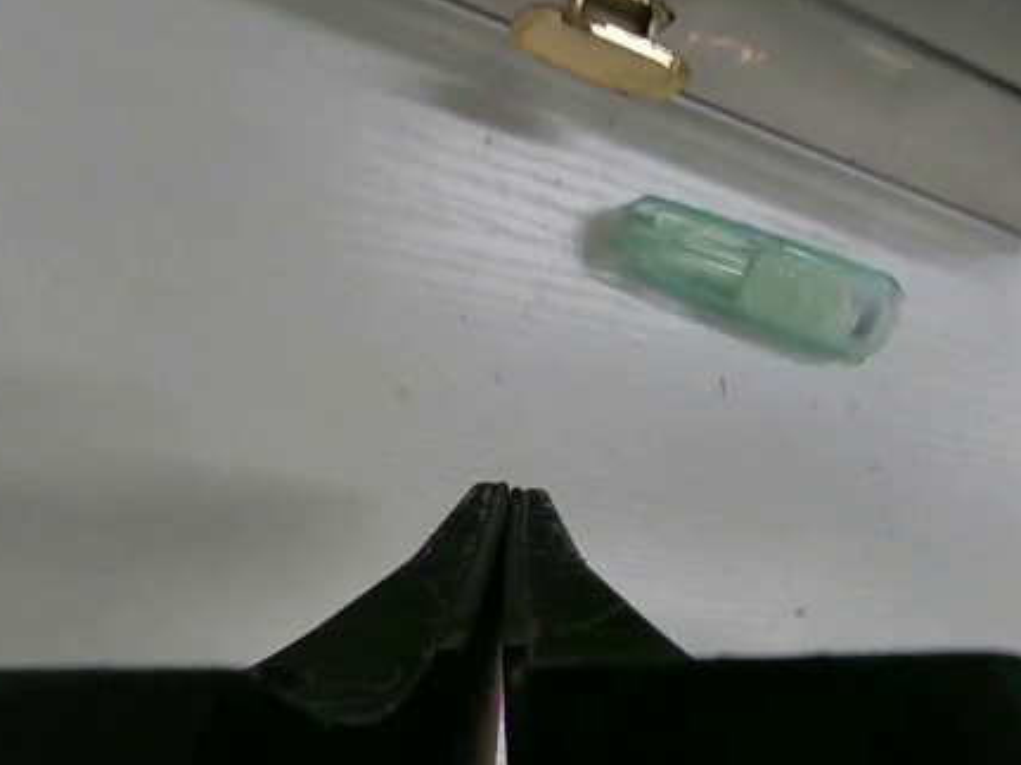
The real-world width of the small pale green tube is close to 2.7 cm.
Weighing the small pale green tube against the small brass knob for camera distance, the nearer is the small brass knob.
